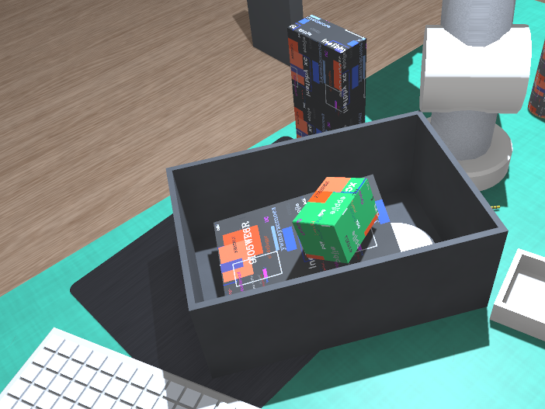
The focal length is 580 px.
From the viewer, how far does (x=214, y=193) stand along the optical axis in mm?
684

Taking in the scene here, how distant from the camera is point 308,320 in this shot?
22.10 inches

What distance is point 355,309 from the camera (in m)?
0.567

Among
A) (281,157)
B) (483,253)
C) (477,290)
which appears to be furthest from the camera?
(281,157)

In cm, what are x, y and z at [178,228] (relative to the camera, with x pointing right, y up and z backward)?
(-9.3, -2.4, -58.2)

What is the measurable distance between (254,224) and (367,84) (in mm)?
385

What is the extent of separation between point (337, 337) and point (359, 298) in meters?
0.063

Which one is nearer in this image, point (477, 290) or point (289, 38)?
point (477, 290)

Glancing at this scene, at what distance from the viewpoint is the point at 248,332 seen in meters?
0.552

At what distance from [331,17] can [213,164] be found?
1921 mm

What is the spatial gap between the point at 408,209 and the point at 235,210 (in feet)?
0.708

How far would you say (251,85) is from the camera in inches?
83.07

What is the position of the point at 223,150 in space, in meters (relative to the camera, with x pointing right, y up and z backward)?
(-0.155, 0.171, -1.861)

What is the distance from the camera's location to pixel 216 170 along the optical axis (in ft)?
2.169

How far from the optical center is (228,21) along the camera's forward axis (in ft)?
8.113

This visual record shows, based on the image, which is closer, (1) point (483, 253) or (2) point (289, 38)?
(1) point (483, 253)

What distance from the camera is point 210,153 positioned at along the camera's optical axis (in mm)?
1859
